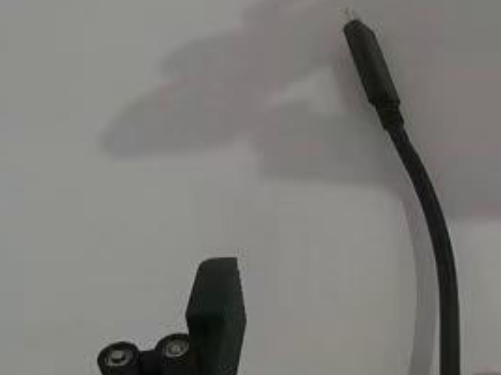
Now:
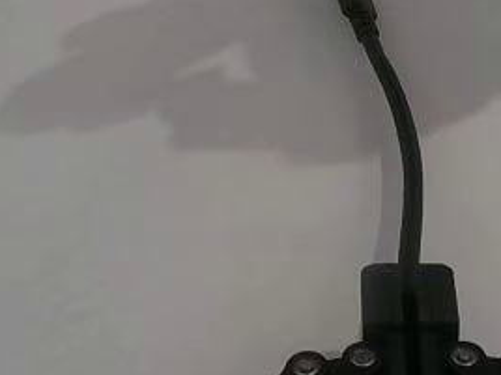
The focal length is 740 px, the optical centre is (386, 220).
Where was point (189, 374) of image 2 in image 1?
out of view
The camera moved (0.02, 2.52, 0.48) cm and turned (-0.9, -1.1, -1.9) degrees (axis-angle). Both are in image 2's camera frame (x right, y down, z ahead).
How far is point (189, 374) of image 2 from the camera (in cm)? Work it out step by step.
Same point in image 1: out of view, so can't triangulate
Estimated depth ≈ 18.2 cm
